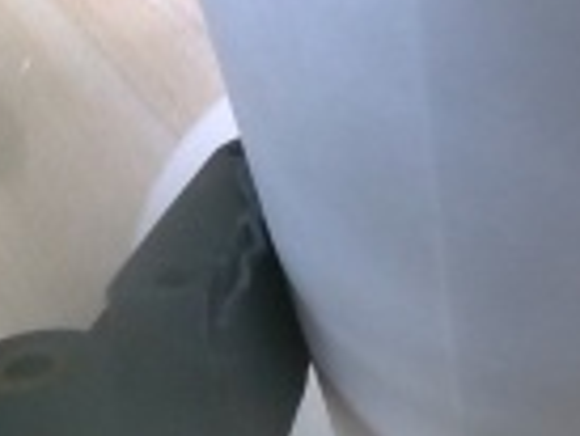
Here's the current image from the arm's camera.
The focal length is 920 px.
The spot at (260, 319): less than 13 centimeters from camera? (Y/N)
Y.

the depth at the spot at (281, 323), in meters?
0.083 meters.

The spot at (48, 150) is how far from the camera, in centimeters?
17.9 centimeters.

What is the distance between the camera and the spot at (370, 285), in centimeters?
6.4 centimeters.

